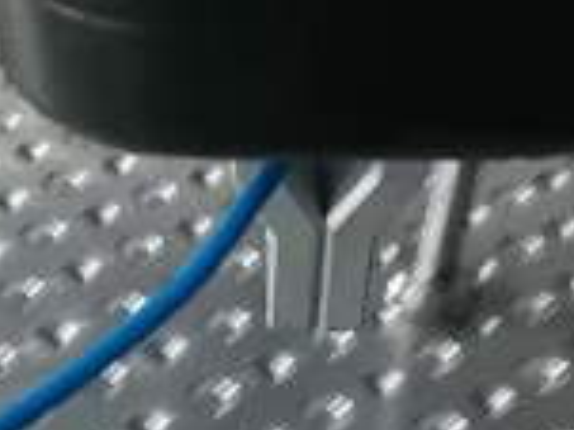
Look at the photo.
Quick one: depth of point (275,336)?
[A] 217 mm
[B] 429 mm
[C] 849 mm
[A]

500 mm — is point (58,241) closer than that to the camera?
[A] Yes
[B] No
[A]

Which of point (545,188) or point (123,424) is the shorter distance from the camera?
[A] point (123,424)
[B] point (545,188)
[A]

what is distance of point (503,237) to the camera
[A] 120 mm
[B] 253 mm
[B]

Point (55,279) vs point (503,222), which is nearer the lens?
[A] point (55,279)
[B] point (503,222)
[A]

